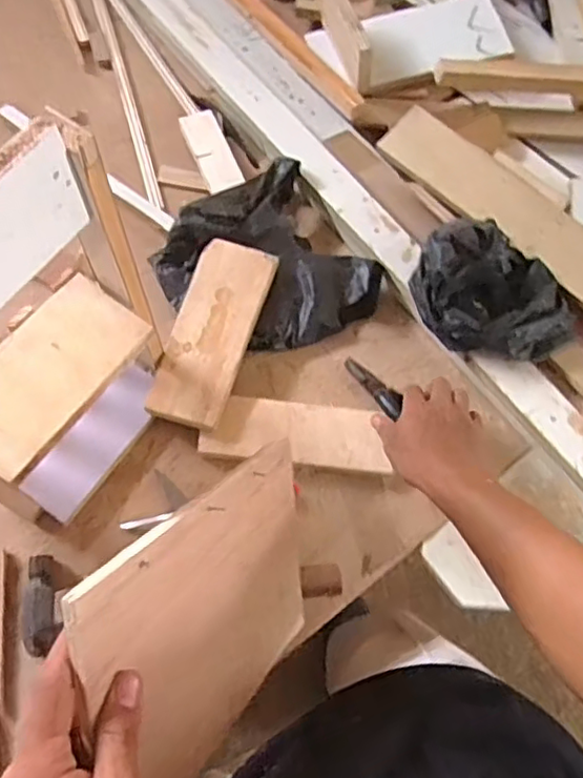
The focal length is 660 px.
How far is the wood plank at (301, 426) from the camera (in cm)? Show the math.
Endpoints: (198, 440), (389, 461)
Real size ≈ 21.0 cm
Size in pixels = √((389 - 198)² + (461 - 440)²) = 192 px
Distance from the camera = focal length · real size / size in pixels = 660 · 21.0 / 192 = 72.2 cm
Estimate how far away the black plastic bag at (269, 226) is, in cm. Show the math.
Endpoints: (151, 258), (385, 273)
Real size ≈ 28.1 cm
Size in pixels = √((385 - 151)² + (273 - 258)²) = 234 px
Distance from the camera = focal length · real size / size in pixels = 660 · 28.1 / 234 = 79.3 cm
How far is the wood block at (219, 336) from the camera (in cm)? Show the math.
Endpoints: (243, 247), (178, 424)
Real size ≈ 21.4 cm
Size in pixels = √((243 - 178)² + (424 - 247)²) = 189 px
Distance from the camera = focal length · real size / size in pixels = 660 · 21.4 / 189 = 74.7 cm
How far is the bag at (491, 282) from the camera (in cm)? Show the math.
Endpoints: (409, 291), (565, 291)
Real size ≈ 17.9 cm
Size in pixels = 565 - 409 = 156 px
Distance from the camera = focal length · real size / size in pixels = 660 · 17.9 / 156 = 75.7 cm
